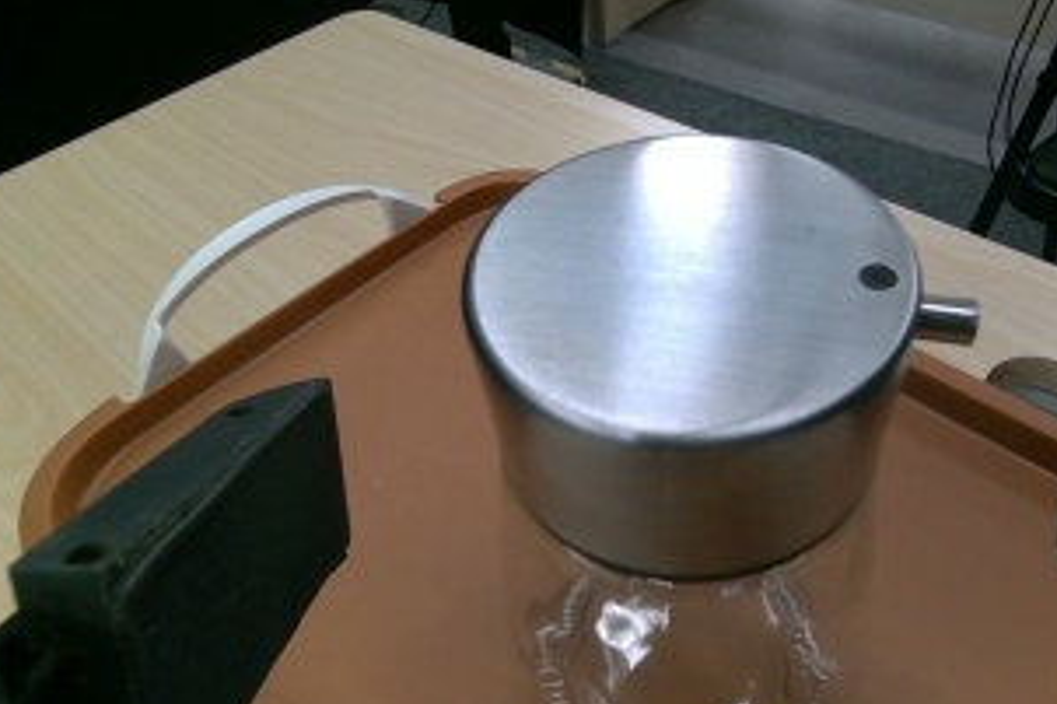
Raising the minimum range of a depth filter until one of the brushed metal lid or the white handle is dropped, which goes first?

the brushed metal lid

Suppose you skip the brushed metal lid except when it is farther from the camera than the white handle. Do you skip the brushed metal lid?

yes

From the viewpoint of someone standing in front of the camera but facing toward the lens, on which side, left or right, does the white handle sit relative to the brushed metal lid?

right

If you numbered the white handle and the brushed metal lid from left to right, which would get number 1: the brushed metal lid or the white handle?

the white handle

